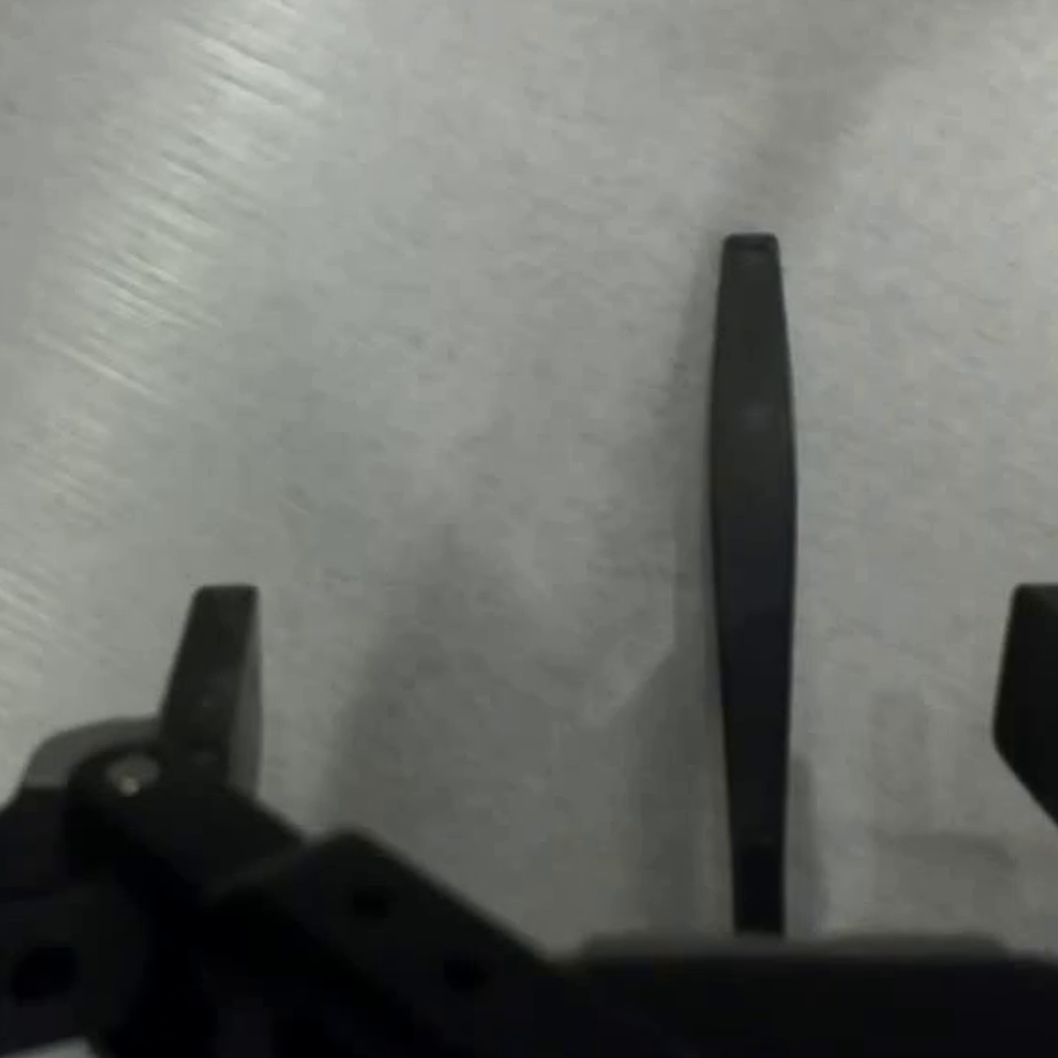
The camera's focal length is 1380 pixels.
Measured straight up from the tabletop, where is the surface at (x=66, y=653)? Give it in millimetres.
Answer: 0 millimeters
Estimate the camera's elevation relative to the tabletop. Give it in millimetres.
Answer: 208 millimeters
